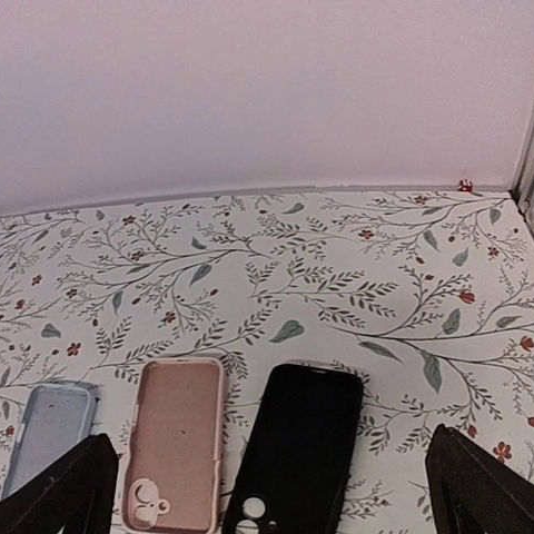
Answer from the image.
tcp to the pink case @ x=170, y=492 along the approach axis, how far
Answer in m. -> 0.086 m.
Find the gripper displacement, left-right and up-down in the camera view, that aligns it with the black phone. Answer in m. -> Right by 0.018 m, then down by 0.152 m.
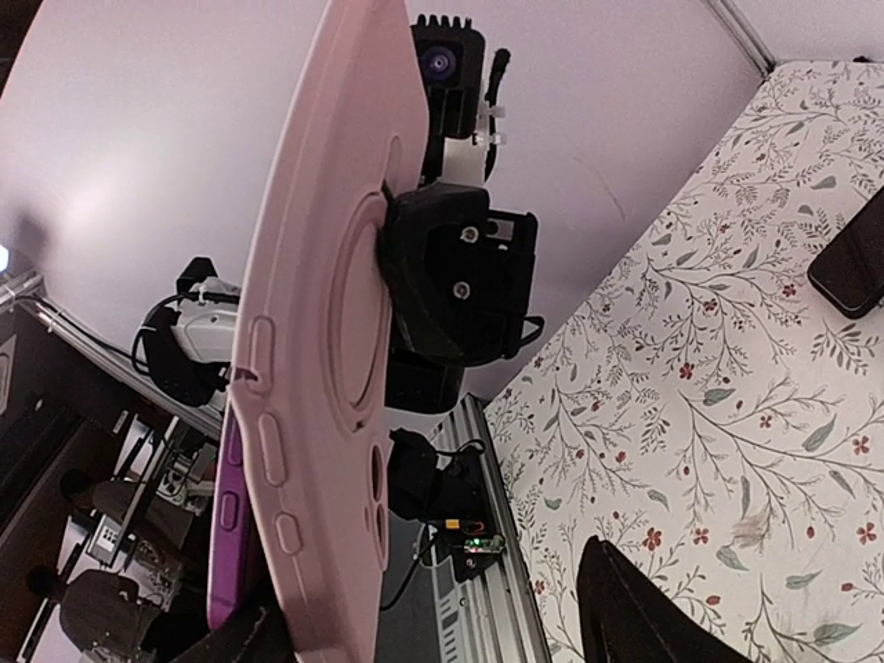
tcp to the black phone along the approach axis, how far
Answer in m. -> 0.214 m.
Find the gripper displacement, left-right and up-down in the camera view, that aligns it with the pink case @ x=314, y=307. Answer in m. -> Left by 0.024 m, then up by 0.057 m.
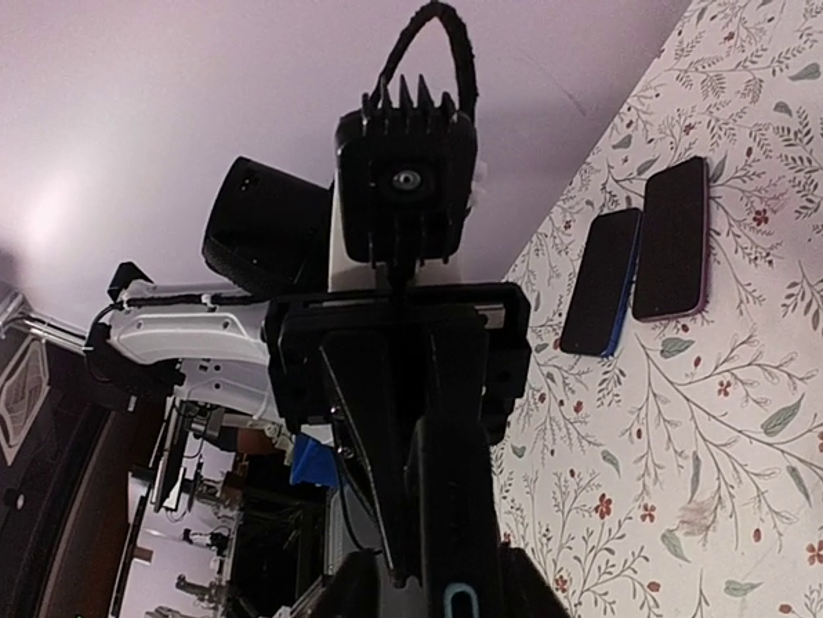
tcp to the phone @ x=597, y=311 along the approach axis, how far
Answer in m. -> 0.315 m.
